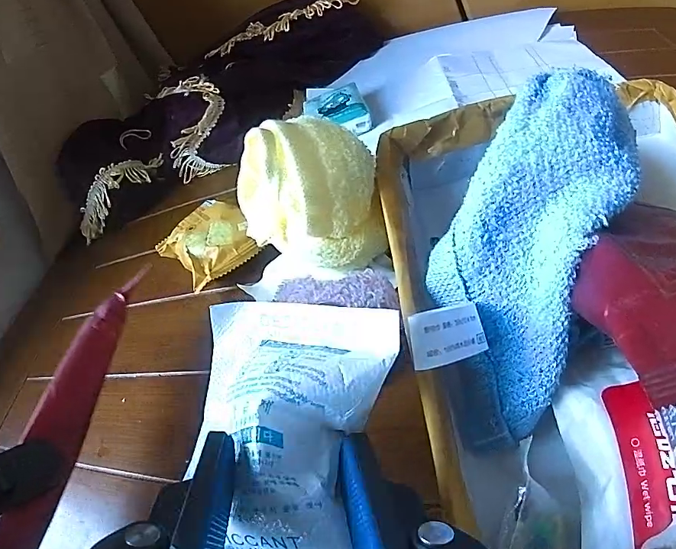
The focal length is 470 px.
**Tell me: the surface at (278, 518) or the surface at (572, 341), which is nearer the camera? Answer in JSON.**
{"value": "surface at (278, 518)"}

**Depth estimate for the surface at (482, 187), please. [millimeters] Answer in JSON.**
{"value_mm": 146}

**Estimate the camera's range to the surface at (622, 318). [millimeters] Answer in JSON.**
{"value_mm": 93}

**Find the depth of the surface at (59, 109). [millimeters] Answer in JSON.**
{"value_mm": 427}

**What distance is the surface at (490, 466) from the camera at? [millimeters] Answer in JSON.**
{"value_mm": 144}

**how far is it the surface at (482, 187) to the surface at (278, 518)
[millimeters] Answer in JSON.**
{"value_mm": 116}

**From this vantage point, how far off is the surface at (310, 269)? [millimeters] Answer in JSON.**
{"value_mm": 222}

